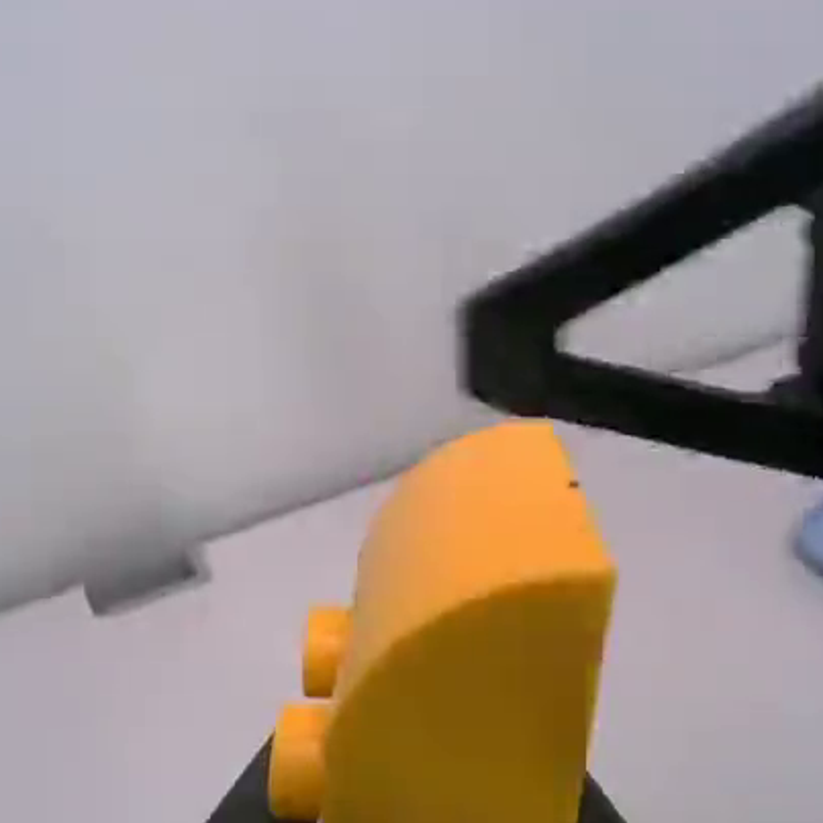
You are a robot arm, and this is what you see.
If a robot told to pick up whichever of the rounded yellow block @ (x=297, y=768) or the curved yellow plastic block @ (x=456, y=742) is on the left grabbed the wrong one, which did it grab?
The curved yellow plastic block.

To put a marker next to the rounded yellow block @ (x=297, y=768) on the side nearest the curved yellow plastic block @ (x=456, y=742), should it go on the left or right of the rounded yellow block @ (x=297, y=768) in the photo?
Right.

